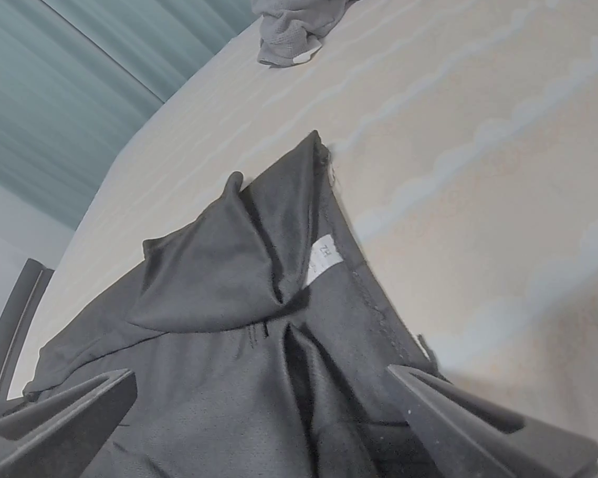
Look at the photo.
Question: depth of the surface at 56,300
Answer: The camera is 52.3 centimetres from the surface at 56,300.

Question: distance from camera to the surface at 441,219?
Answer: Close to 12.5 centimetres.

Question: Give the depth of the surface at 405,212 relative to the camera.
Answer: Somewhere near 13.8 centimetres.

